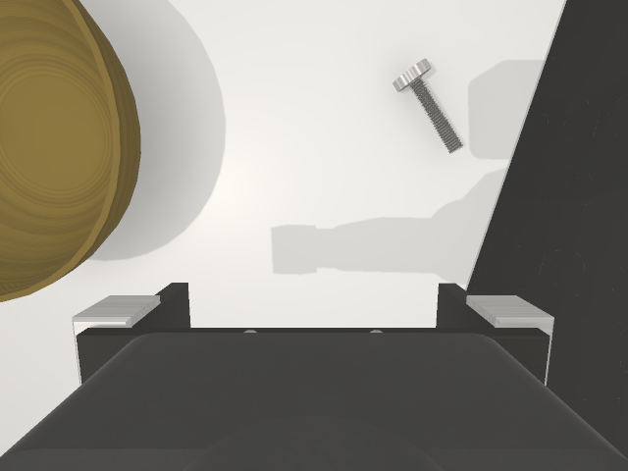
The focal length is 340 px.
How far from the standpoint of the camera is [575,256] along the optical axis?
1.542 feet

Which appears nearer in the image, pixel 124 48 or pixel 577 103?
pixel 124 48

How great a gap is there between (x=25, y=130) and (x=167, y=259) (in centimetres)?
11.0

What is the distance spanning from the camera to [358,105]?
0.190m

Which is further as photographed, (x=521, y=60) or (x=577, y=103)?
(x=577, y=103)

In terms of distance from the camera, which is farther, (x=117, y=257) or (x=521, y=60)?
(x=117, y=257)

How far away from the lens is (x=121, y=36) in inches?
7.52

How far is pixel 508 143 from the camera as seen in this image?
0.618 feet

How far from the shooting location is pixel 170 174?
205mm

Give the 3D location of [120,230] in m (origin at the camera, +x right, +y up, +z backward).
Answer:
(-0.121, 0.003, -0.215)

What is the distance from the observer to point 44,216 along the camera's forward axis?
8.10 inches

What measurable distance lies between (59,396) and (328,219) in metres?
0.229

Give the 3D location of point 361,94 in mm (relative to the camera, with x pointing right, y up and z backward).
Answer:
(26, 77, -189)

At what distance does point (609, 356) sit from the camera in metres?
0.384

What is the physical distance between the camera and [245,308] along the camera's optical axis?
0.721 ft

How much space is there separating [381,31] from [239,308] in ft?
0.587

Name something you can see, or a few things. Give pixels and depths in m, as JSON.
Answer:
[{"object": "bowl", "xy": [60, 141], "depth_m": 0.202}, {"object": "bolt", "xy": [426, 100], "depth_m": 0.176}]

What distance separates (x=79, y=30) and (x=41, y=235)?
0.370 feet
